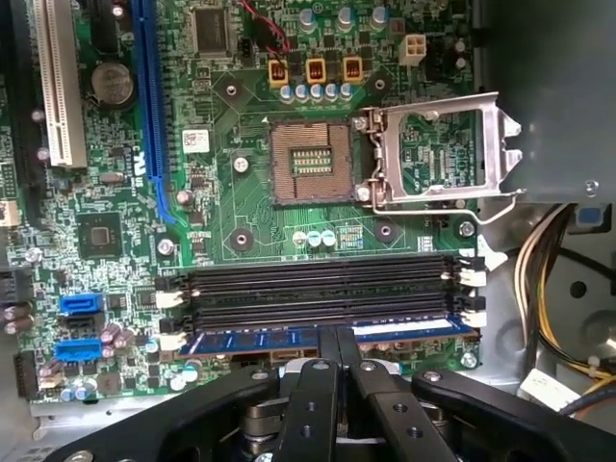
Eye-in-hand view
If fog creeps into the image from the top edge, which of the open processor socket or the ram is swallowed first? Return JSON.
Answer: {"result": "the open processor socket"}
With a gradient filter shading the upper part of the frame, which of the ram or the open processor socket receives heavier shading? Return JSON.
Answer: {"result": "the open processor socket"}
